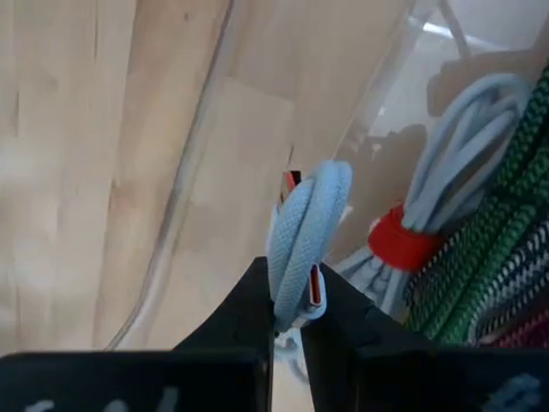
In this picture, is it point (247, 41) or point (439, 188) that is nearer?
point (439, 188)

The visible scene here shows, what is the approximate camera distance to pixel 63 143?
0.742 ft

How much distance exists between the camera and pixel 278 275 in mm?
78

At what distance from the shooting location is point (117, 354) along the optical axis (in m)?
0.035

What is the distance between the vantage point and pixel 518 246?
11.2 cm

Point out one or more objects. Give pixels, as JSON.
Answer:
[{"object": "grey-blue cable", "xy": [305, 238]}]

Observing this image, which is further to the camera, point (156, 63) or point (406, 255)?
point (156, 63)

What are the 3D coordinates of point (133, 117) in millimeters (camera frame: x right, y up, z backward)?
(-75, 47, -195)

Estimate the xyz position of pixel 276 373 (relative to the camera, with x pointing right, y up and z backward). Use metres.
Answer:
(0.001, -0.085, -0.190)

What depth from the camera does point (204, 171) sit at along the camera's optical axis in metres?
0.182

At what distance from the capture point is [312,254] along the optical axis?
0.077 m

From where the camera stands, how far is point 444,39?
0.125 metres

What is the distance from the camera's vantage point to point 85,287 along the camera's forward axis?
0.838 ft

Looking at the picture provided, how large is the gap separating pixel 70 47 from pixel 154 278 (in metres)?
0.141

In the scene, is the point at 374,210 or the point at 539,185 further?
the point at 374,210

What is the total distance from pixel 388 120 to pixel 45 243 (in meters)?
0.252

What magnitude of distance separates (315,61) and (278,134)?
3.2cm

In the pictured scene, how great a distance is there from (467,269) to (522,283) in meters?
0.015
